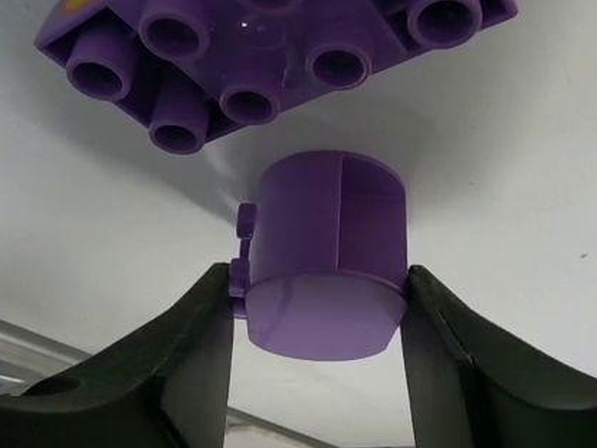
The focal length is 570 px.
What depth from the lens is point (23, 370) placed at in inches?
11.36

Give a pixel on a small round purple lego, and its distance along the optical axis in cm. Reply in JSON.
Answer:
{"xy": [327, 248], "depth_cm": 12.3}

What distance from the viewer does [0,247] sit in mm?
190

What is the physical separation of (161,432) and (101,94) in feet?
0.16

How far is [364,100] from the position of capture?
0.374ft

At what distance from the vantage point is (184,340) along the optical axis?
0.307ft

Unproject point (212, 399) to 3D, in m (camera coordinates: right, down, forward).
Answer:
(-0.016, 0.033, 0.110)

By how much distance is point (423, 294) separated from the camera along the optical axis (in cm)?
11.6

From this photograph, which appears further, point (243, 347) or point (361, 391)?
point (361, 391)

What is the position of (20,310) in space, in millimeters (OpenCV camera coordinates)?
(-117, 36, 246)

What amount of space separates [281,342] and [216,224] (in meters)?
0.04

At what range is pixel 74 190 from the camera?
0.507 ft

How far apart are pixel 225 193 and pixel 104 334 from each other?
0.15 metres

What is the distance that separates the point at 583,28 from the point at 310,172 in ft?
0.21

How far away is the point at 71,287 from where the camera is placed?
21.8 centimetres

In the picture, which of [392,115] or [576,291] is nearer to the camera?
[392,115]

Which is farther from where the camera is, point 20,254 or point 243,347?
point 243,347

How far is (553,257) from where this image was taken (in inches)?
6.66
